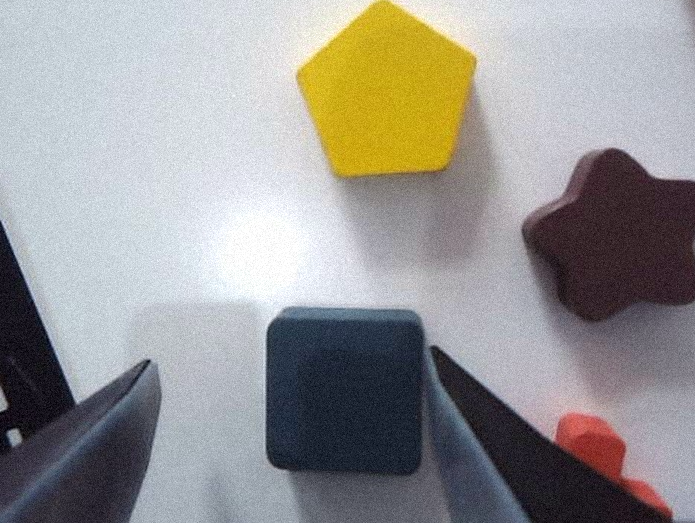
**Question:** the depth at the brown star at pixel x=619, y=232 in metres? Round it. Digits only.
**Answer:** 0.13

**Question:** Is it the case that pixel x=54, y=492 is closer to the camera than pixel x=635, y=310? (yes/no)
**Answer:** Yes

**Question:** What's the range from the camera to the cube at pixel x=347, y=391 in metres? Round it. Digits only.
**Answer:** 0.14

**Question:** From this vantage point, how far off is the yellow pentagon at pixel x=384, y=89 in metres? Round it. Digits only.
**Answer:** 0.13

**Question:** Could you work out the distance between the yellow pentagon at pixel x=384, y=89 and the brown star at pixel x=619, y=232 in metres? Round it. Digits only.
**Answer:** 0.05

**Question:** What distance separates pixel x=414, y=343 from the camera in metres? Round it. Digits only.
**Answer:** 0.14

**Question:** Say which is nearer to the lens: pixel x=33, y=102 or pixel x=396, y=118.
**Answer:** pixel x=396, y=118

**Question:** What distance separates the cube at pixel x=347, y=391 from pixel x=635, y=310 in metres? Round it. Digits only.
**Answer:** 0.06

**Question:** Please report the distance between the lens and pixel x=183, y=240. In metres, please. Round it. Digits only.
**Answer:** 0.16

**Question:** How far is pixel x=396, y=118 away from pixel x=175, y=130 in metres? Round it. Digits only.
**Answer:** 0.05

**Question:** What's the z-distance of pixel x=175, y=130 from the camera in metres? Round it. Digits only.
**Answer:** 0.15

